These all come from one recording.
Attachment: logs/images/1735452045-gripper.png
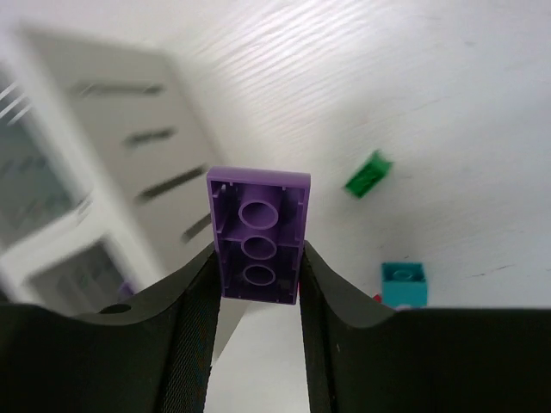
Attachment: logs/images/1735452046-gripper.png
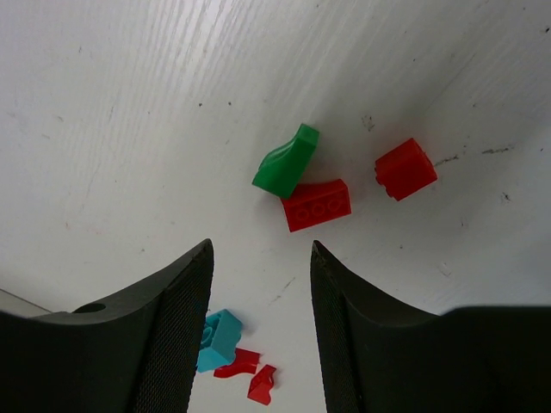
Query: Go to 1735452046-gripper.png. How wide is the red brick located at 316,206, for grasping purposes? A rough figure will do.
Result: I'd put it at 2 centimetres.
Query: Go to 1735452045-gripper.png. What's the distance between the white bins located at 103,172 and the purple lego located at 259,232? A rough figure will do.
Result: Close to 9 centimetres.
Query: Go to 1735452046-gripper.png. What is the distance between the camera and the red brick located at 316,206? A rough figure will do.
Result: It's roughly 16 centimetres from the lens.
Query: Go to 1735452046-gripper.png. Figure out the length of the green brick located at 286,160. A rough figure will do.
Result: Approximately 3 centimetres.
